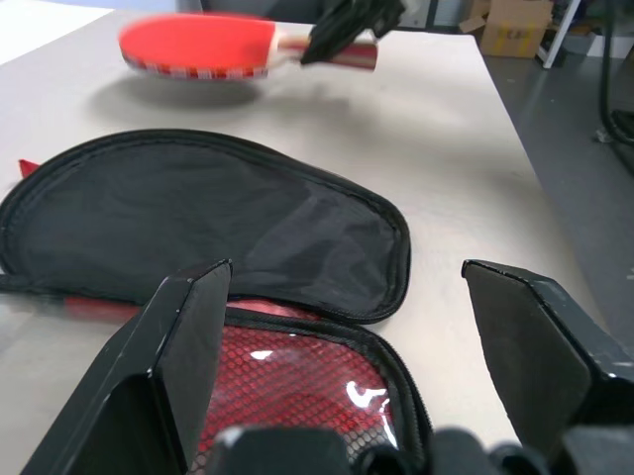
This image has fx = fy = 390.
the surface at (x=67, y=344) or the surface at (x=155, y=186) farther away = the surface at (x=155, y=186)
the surface at (x=299, y=278) distance to camera = 22 cm
the surface at (x=376, y=268) to the surface at (x=167, y=413) depth separation = 17 cm
viewer distance to the surface at (x=294, y=221) = 26 cm
distance from the surface at (x=376, y=268) to the surface at (x=167, y=413) = 18 cm
